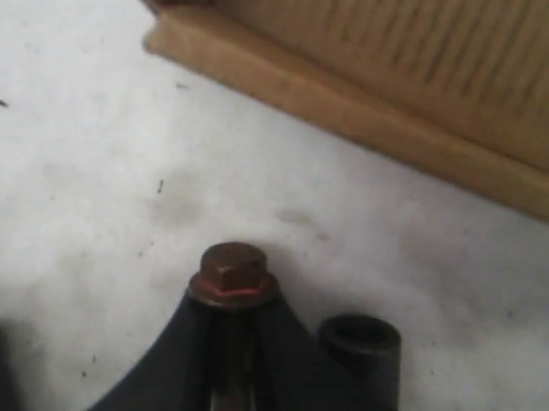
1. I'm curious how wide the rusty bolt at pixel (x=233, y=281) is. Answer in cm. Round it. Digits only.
2
